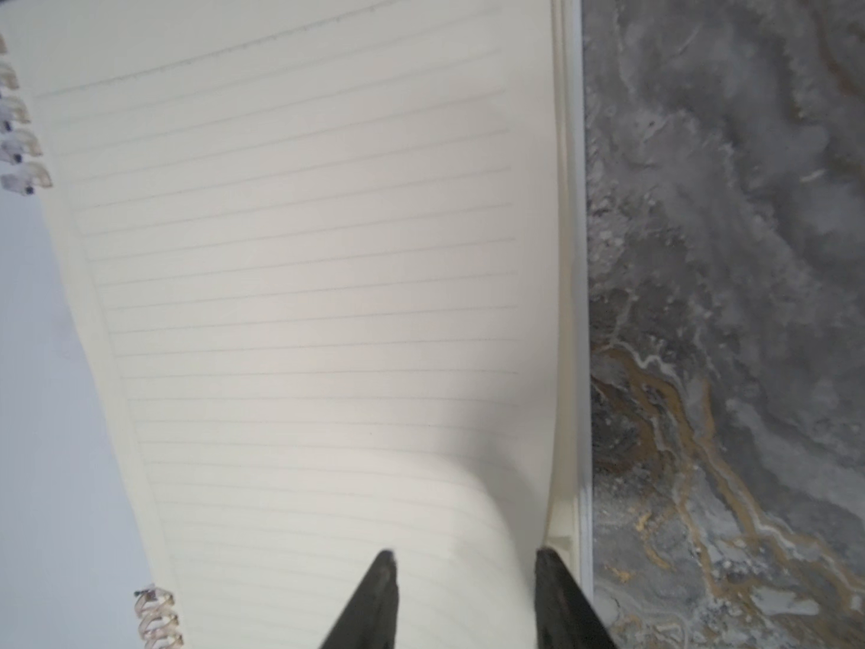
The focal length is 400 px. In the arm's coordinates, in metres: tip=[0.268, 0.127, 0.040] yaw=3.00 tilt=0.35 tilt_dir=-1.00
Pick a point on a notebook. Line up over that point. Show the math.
Notebook: pixel (291, 183)
Going straight down, the gripper lands at: (496, 498)
Offset right in the picture ≈ -0.060 m
Offset up in the picture ≈ 0.089 m
Picture right, in the arm's axes = (cos(yaw), sin(yaw)) = (cos(3.00), sin(3.00)) = (-0.990, 0.141)
Picture up, in the arm's axes = (-sin(yaw), cos(yaw)) = (-0.141, -0.990)
Move = offset right × picture right + offset up × picture up = -0.060 × (-0.990, 0.141) + 0.089 × (-0.141, -0.990) = (0.047, -0.097) m
New position = tip + move = (0.268, 0.127) + (0.047, -0.097) = (0.315, 0.030) m
Distance to move = √(0.047² + (-0.097)²) = 0.108 m
Already lined up (within 0.02 m)? 0.108 ≥ 0.02, so no
